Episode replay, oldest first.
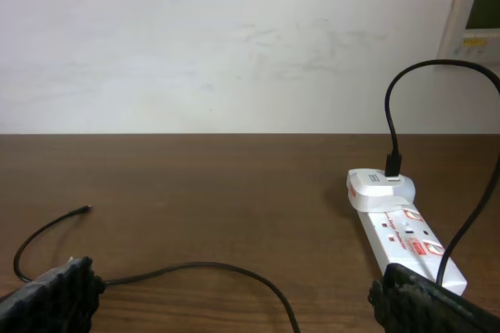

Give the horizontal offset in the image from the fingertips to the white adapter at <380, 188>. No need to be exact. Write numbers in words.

right one hundred sixty millimetres

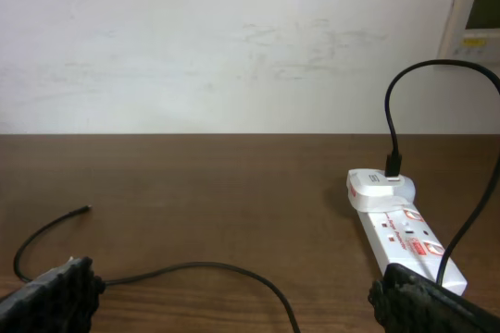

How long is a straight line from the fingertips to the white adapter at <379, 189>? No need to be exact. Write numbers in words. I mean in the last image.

two hundred ninety-six millimetres

